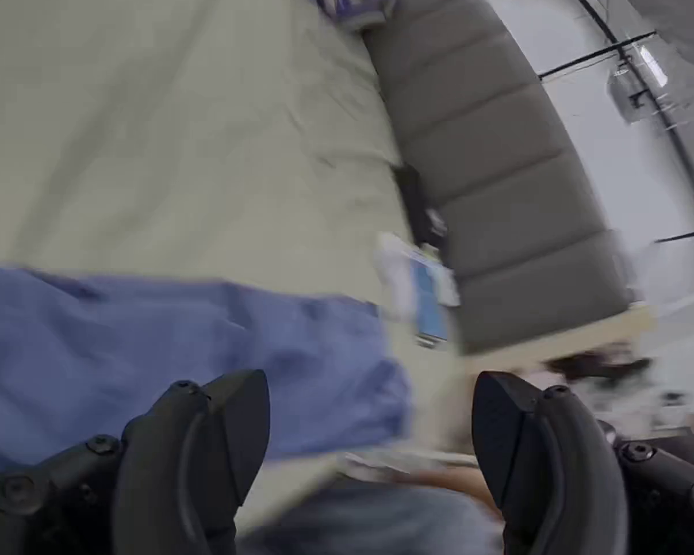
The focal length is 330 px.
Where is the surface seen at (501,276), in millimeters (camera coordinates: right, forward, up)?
(287, 568, -5)

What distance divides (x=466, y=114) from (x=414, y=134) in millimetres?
123

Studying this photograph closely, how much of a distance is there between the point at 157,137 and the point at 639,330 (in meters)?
0.758

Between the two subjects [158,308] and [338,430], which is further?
[338,430]

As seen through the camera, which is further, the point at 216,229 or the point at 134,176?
the point at 216,229

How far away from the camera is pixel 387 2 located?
0.653m

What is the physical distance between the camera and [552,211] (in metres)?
0.500

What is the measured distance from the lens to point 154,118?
0.252 meters

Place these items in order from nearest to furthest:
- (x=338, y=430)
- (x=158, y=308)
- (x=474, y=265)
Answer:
(x=158, y=308) → (x=338, y=430) → (x=474, y=265)

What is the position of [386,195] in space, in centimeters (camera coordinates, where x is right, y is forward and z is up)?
(7.4, 59.9, 15.5)

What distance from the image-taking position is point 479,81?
1.805 ft

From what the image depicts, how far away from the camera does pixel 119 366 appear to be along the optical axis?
0.177 metres

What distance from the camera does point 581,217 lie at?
1.547ft

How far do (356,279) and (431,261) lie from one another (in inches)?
8.84

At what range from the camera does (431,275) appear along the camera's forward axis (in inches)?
23.37

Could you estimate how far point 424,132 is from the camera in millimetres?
635

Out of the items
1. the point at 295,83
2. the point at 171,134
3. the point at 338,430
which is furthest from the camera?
the point at 295,83

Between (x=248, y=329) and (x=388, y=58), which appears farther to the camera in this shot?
(x=388, y=58)

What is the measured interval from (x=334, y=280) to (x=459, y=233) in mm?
324

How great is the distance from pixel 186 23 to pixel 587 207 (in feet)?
2.283

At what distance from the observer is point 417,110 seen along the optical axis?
2.094 ft

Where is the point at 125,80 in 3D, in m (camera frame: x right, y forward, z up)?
(-0.219, 0.227, 0.177)
